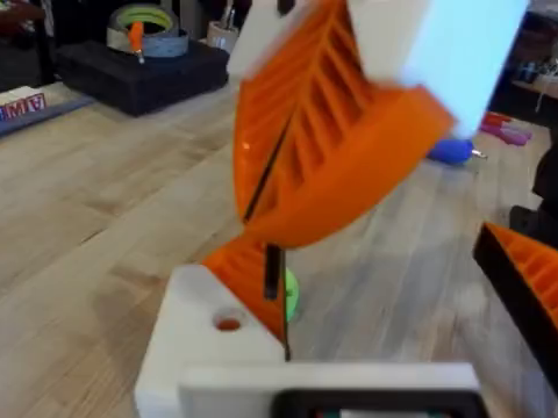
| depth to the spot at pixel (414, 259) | 18 in |
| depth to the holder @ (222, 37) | 33 in |
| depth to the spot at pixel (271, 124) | 5 in |
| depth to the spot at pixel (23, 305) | 13 in |
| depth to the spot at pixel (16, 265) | 14 in |
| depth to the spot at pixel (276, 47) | 5 in |
